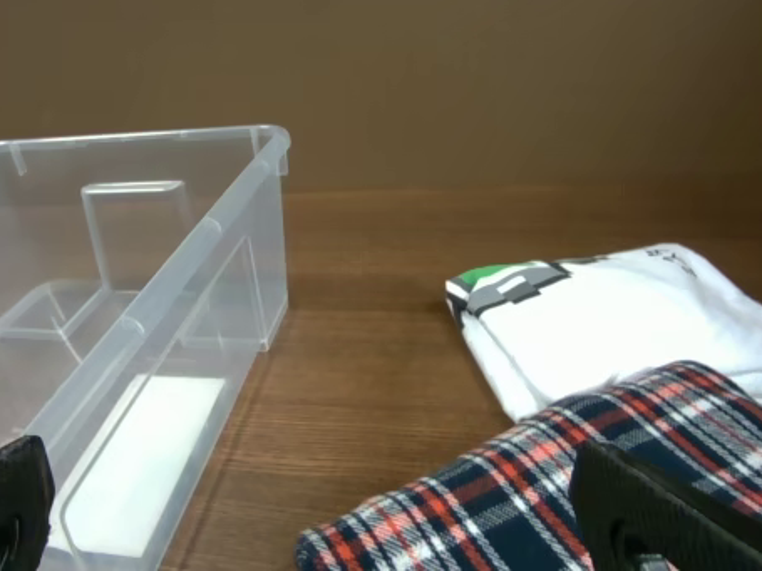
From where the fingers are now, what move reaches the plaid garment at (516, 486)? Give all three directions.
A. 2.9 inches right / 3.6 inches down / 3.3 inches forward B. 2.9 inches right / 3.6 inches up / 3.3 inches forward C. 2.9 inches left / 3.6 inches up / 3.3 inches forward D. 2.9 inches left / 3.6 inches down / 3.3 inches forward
A.

